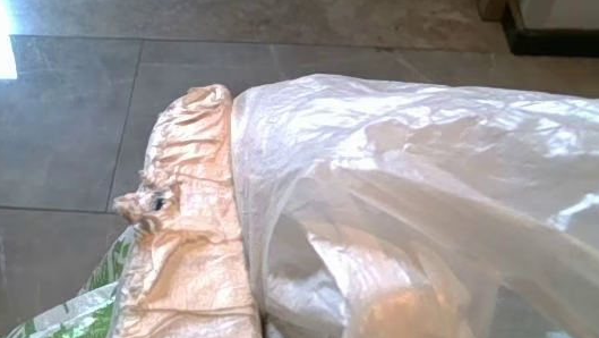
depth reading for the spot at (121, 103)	42.1in.
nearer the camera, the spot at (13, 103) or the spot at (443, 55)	The spot at (13, 103).
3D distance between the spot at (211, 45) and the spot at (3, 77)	13.2in.
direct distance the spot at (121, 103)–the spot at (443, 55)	20.3in.
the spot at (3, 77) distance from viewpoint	42.9in.
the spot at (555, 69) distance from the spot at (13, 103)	32.9in.
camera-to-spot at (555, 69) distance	47.5in.
